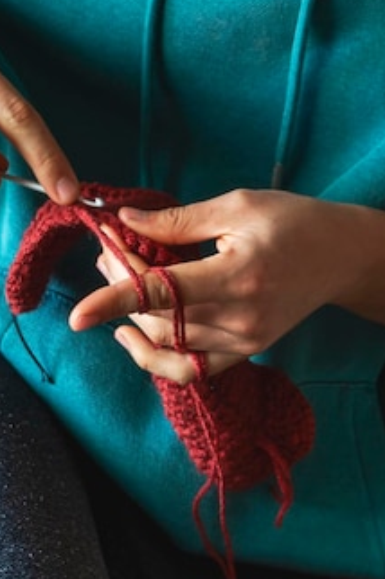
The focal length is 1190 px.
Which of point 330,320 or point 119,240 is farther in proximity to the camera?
point 330,320

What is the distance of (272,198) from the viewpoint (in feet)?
2.37

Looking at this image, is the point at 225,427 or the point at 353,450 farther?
the point at 353,450

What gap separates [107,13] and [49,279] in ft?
0.65

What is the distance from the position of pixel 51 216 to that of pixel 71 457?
233 millimetres

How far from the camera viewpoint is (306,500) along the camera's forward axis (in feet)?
3.03

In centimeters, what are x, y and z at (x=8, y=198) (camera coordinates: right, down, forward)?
(-14, -7, 88)

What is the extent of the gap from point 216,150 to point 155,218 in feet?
0.76

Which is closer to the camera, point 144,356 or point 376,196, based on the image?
point 144,356

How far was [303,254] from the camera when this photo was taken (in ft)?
2.39

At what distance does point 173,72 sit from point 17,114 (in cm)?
20

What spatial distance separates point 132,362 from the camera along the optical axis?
0.88m

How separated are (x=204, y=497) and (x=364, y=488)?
0.13 metres

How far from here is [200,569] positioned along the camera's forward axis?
96 centimetres

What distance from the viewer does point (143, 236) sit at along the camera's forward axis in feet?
2.28

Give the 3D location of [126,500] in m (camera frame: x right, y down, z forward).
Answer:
(-0.05, 0.17, 0.96)

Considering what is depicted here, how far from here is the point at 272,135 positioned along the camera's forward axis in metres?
0.90

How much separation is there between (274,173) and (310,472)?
0.76 feet

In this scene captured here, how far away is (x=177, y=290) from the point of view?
2.16ft

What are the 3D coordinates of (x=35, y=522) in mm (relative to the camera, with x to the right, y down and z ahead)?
(-104, 154, 793)

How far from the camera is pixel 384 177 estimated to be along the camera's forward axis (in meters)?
0.86
